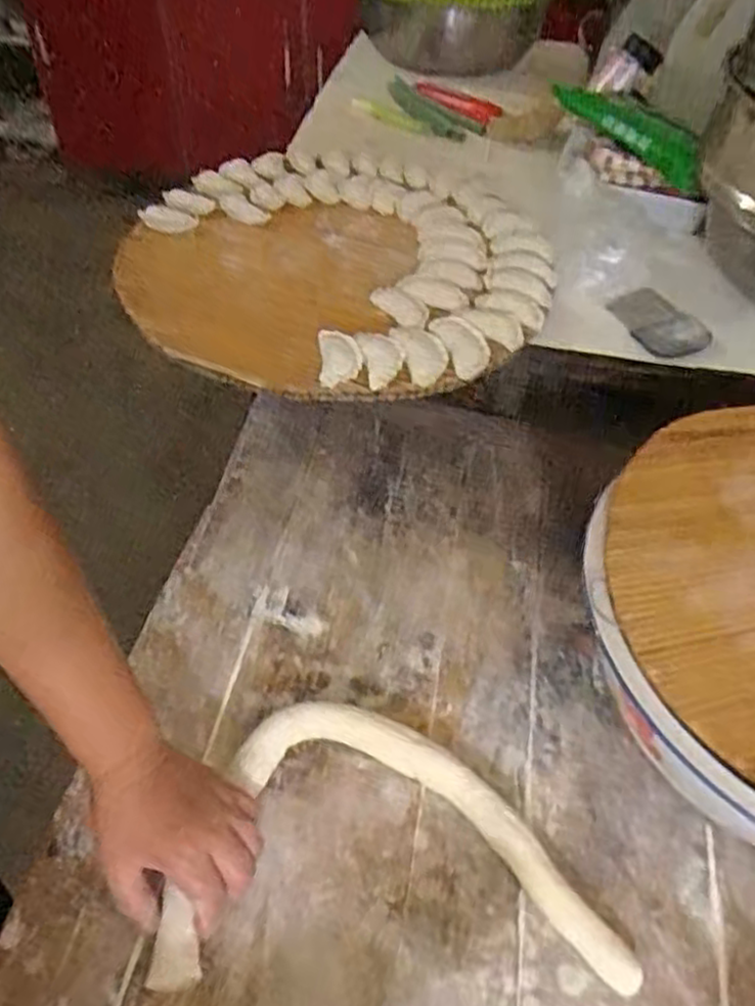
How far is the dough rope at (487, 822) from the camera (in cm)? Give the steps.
Edge pixels: (147, 967), (644, 974)
Physical size ≈ 35.1 cm
Size in pixels = sqrt((644 - 147)^2 + (974 - 967)^2) = 497 px
Focal length ≈ 750 px
Distance = focal length * physical size / size in pixels = 750 * 35.1 / 497 = 53.0 cm
